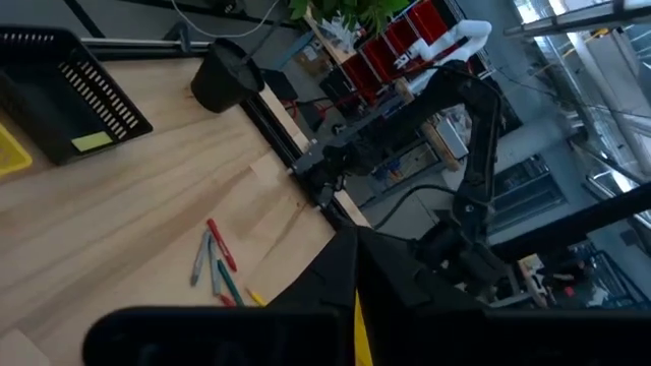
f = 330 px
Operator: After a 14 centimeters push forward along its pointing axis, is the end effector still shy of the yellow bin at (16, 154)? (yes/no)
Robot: yes
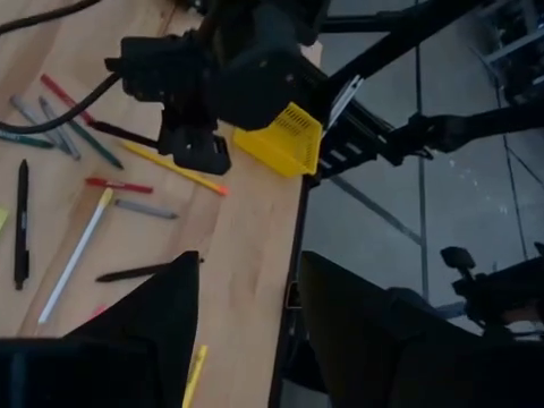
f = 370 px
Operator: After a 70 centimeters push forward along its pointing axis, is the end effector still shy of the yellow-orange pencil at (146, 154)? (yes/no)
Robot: no
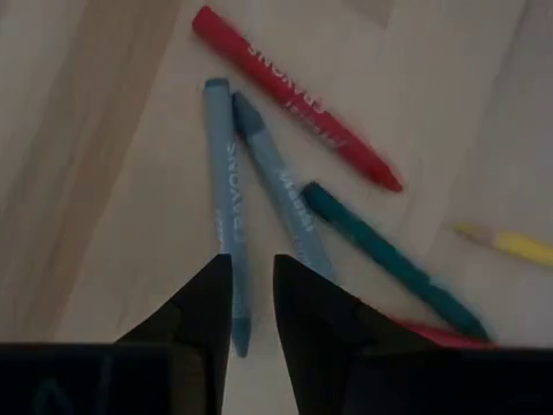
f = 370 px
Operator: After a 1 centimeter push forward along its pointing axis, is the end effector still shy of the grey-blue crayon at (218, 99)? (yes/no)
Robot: yes
